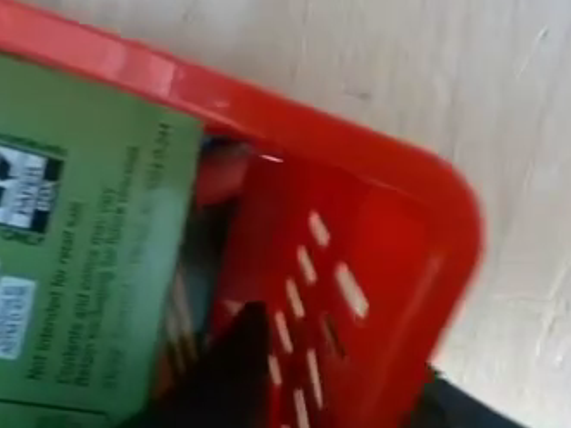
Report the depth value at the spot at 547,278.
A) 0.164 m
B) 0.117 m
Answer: B
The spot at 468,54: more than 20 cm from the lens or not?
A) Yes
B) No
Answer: B
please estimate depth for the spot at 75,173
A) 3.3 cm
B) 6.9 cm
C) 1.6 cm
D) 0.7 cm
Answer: B
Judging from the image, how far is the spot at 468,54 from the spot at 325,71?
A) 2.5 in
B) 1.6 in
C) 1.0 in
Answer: C
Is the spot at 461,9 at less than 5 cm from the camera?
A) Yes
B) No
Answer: B
